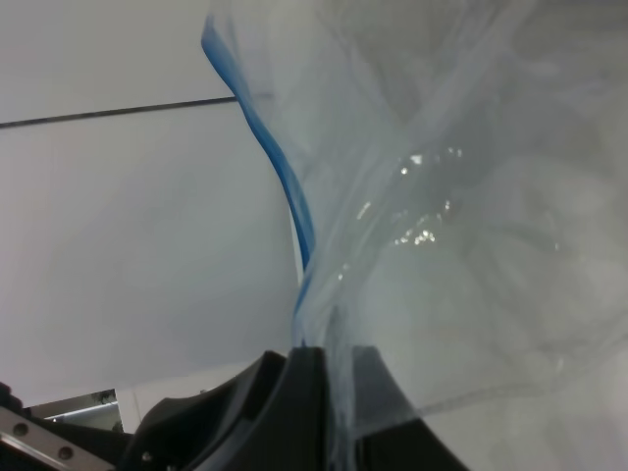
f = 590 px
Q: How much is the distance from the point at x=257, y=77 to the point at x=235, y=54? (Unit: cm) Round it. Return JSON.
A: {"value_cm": 2}
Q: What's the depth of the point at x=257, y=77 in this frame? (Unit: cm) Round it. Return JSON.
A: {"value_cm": 35}
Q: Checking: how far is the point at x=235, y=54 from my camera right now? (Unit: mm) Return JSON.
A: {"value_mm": 358}
